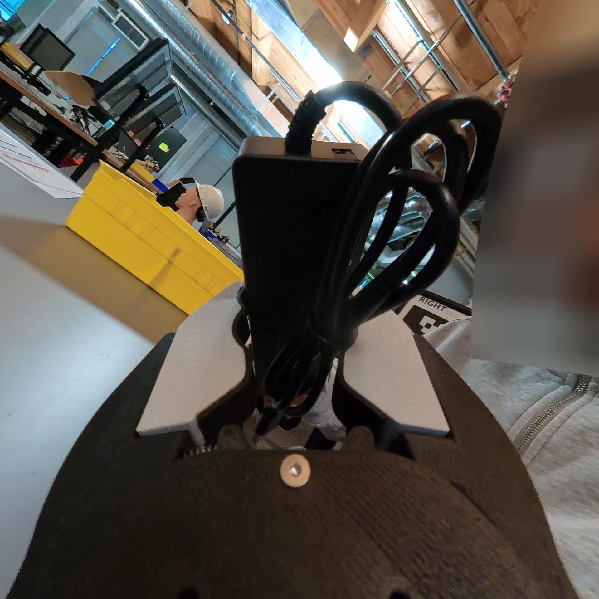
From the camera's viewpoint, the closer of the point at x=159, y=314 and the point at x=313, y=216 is the point at x=313, y=216.
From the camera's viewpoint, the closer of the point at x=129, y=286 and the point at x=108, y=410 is the point at x=108, y=410.
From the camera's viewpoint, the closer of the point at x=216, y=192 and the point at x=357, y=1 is the point at x=216, y=192.
